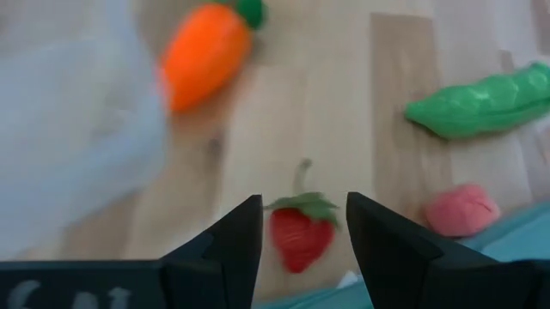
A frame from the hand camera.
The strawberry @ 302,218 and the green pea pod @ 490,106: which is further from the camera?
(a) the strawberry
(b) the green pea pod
b
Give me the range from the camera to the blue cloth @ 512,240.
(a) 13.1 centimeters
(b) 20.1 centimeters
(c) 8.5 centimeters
a
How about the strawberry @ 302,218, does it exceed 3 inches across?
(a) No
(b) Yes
a
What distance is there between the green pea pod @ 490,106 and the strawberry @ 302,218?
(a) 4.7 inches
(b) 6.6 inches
a
